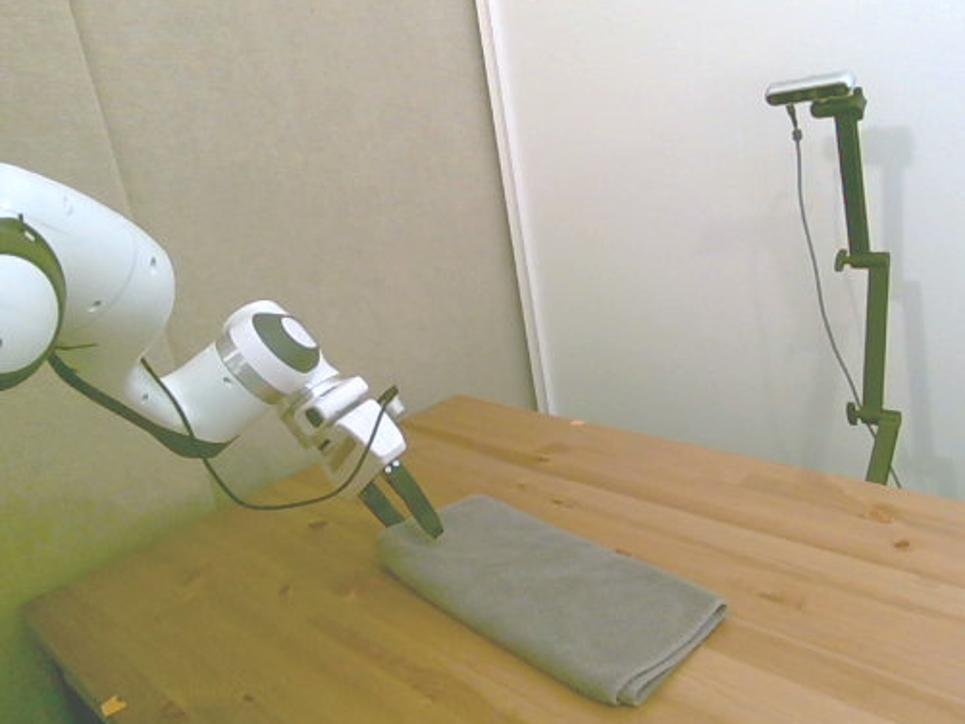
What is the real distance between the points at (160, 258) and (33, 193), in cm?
11.2
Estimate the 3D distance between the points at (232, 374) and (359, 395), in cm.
13.7
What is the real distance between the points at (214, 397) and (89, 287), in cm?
24.6
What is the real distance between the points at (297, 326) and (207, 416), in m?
0.13
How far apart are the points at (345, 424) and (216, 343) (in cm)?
16.0
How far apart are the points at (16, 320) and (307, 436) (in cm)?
46.1
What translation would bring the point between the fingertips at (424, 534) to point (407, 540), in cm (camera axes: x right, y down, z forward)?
-2.7, 1.5, 2.8
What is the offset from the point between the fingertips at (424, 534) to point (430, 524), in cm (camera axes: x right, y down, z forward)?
1.4, -2.3, -4.0
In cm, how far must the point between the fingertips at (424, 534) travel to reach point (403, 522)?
4.8
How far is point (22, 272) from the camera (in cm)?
45.2
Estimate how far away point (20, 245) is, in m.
0.46
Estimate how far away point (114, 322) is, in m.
0.60
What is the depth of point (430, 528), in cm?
87.2
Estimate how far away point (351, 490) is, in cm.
94.7
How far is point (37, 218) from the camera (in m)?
0.53
